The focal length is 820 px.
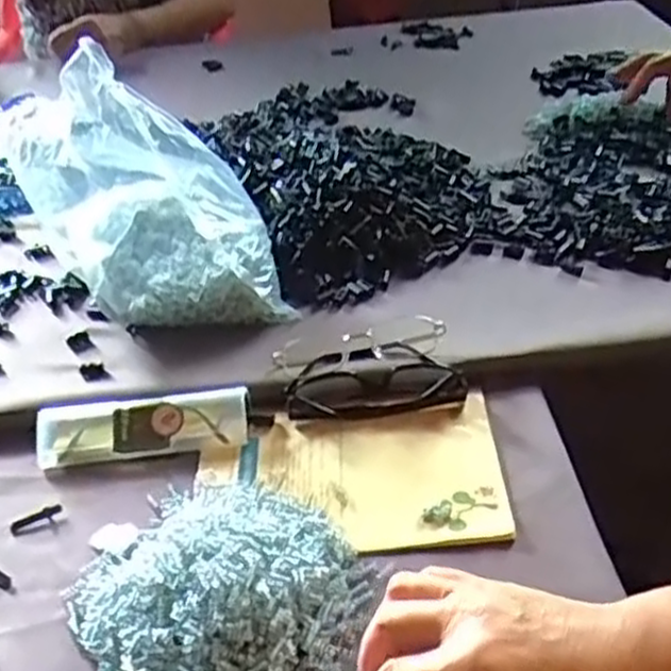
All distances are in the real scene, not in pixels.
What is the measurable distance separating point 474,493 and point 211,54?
41.41 inches

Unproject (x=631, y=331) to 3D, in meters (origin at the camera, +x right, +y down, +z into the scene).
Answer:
(0.229, -0.003, 0.625)

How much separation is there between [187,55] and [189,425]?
0.949 meters

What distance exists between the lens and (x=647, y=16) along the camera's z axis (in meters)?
1.349

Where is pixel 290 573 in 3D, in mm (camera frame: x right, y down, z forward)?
(-25, 136, 461)

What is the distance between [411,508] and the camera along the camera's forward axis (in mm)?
526

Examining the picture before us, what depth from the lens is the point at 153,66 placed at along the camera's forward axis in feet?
4.567

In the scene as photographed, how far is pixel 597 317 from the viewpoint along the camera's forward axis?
0.641m

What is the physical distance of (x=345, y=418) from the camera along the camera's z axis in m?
0.603

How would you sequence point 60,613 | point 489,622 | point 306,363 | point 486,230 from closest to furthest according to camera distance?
point 489,622, point 60,613, point 306,363, point 486,230

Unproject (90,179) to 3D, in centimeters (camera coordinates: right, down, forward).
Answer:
(-23.3, -14.9, 79.9)

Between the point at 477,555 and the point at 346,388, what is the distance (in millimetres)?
166

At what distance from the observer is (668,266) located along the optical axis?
0.693 metres

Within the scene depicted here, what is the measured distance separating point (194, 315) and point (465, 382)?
234 millimetres

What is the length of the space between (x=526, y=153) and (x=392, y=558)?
570 millimetres

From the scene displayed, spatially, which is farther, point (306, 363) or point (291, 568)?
point (306, 363)

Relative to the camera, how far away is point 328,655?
0.445 meters

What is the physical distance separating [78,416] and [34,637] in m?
0.176

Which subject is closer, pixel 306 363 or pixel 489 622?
pixel 489 622

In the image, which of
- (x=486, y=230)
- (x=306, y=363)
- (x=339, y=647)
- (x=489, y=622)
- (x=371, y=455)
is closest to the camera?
(x=489, y=622)

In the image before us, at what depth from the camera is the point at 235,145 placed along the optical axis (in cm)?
95.6

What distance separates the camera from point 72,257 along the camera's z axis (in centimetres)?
72.6

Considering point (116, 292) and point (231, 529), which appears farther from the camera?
point (116, 292)
